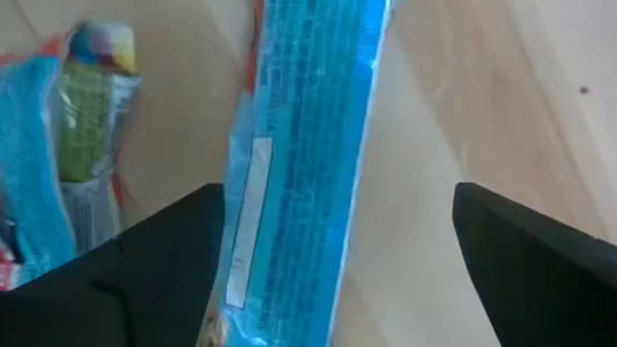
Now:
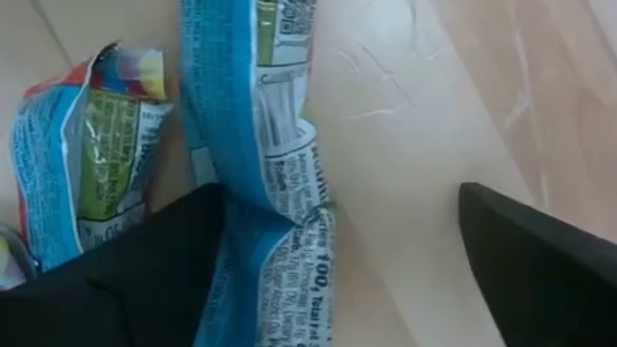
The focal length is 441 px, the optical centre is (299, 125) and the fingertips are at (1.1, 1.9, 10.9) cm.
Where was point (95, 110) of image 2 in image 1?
[70, 81]
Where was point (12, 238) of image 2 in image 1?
out of view
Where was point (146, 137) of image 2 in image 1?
[119, 106]
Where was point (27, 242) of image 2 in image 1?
out of view
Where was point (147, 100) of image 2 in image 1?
[118, 73]
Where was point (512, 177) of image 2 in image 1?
[438, 142]
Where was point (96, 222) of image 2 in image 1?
[74, 183]
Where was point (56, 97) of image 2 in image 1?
[30, 68]
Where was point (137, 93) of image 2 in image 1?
[108, 66]
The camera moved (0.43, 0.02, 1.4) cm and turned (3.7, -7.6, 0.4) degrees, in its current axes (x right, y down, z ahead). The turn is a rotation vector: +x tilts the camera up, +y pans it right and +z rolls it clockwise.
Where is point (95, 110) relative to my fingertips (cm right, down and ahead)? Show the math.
In image 1: (70, 81)
Lens distortion: small
Without the rotation = (70, 81) rotated by (-3.7, 7.6, -0.4) degrees = (140, 113)
Disparity in x = 140 - 95 = 45 px
Pixels from centre = 140 - 299 = -159 px
Depth = (focal length * move right - pixels from centre * move ahead) / disparity = (441 * 0.43 - (-159) * 1.4) / 45 = (189.63 - (-222.6)) / 45 = 412.23 / 45 = 9.2 cm
Right of the camera = (x - centre x) * depth / focal length = (95 - 299) * 9.2 / 441 = -4.3 cm
Down from the camera = (y - centre y) * depth / focal length = (110 - 125) * 9.2 / 441 = -0.3 cm
Offset = (right, down, depth) - fingertips = (-4.3, -0.3, 9.2) - (1.1, 1.9, 10.9) = (-5.4, -2.2, -1.7) cm
Between the fingers? no
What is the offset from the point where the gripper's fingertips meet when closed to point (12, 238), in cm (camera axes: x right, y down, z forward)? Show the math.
In image 1: out of view, so can't triangulate
Depth ≈ 10.2 cm
Right of the camera = (x - centre x) * depth / focal length = (12 - 299) * 10.2 / 441 = -6.6 cm
Down from the camera = (y - centre y) * depth / focal length = (238 - 125) * 10.2 / 441 = 2.6 cm
Offset = (right, down, depth) - fingertips = (-6.6, 2.6, 10.2) - (1.1, 1.9, 10.9) = (-7.7, 0.7, -0.7) cm
Between the fingers? no
